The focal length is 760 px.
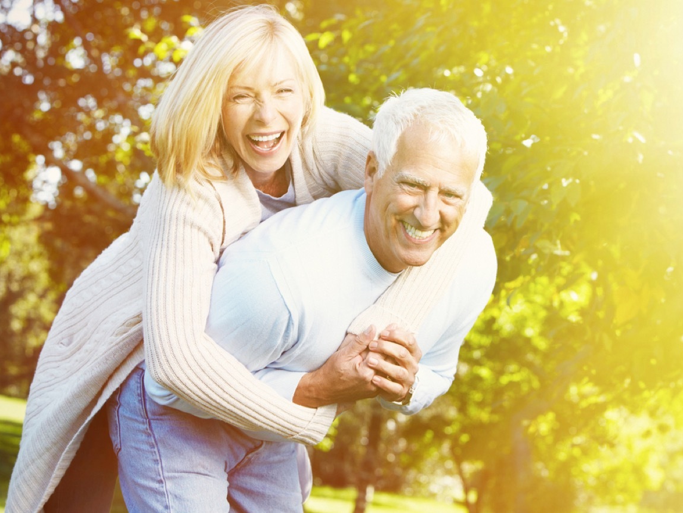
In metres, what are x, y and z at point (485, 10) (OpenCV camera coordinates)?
(0.81, -1.38, 4.30)

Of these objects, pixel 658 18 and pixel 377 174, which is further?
pixel 658 18

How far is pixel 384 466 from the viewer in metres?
16.7

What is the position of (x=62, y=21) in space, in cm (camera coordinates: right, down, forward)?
(-335, -281, 915)

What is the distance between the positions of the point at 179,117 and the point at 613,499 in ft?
41.7

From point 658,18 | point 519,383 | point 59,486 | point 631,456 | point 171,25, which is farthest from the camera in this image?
point 631,456

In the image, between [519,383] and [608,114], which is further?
[519,383]

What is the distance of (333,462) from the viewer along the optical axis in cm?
1878

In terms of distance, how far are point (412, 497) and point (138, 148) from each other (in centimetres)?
1622

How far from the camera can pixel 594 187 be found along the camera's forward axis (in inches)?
135

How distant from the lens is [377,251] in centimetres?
239

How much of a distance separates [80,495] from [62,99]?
24.8ft

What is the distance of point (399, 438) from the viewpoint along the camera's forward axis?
48.5 feet

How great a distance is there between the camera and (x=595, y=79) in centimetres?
340

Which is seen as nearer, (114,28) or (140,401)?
(140,401)

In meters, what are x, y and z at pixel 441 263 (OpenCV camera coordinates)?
(0.33, 0.02, 2.48)

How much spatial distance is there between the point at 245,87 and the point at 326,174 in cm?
47

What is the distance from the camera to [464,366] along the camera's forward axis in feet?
36.2

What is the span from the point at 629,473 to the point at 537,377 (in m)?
4.02

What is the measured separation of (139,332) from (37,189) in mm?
9001

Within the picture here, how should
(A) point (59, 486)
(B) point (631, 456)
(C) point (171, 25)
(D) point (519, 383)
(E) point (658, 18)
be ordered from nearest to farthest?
1. (A) point (59, 486)
2. (E) point (658, 18)
3. (D) point (519, 383)
4. (C) point (171, 25)
5. (B) point (631, 456)

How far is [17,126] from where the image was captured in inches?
365

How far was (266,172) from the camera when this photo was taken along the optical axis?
2.61m
